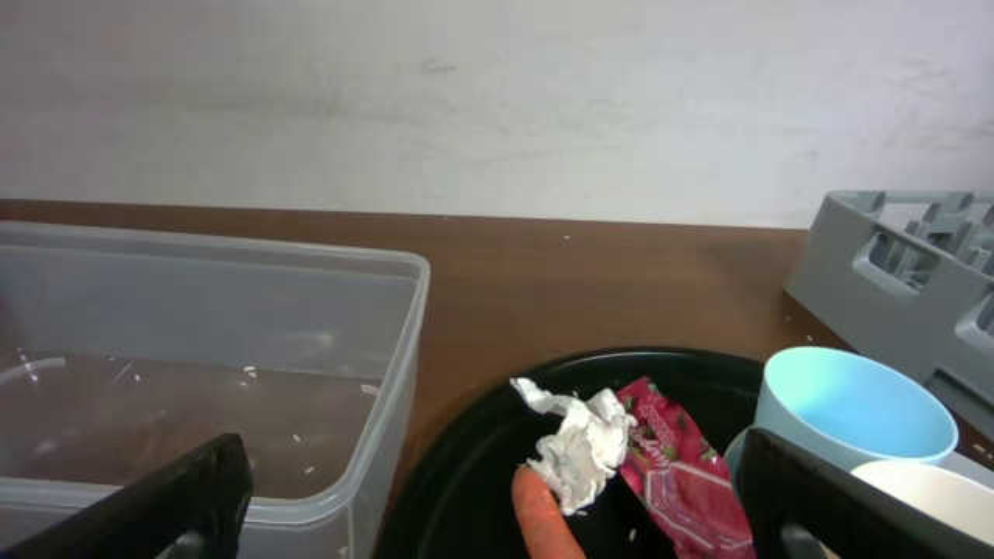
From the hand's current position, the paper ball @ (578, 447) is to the right.
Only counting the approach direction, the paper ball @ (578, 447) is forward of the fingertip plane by 14.4 cm.
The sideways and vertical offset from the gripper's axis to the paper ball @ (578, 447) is 4.7 cm to the right and 13.9 cm down.
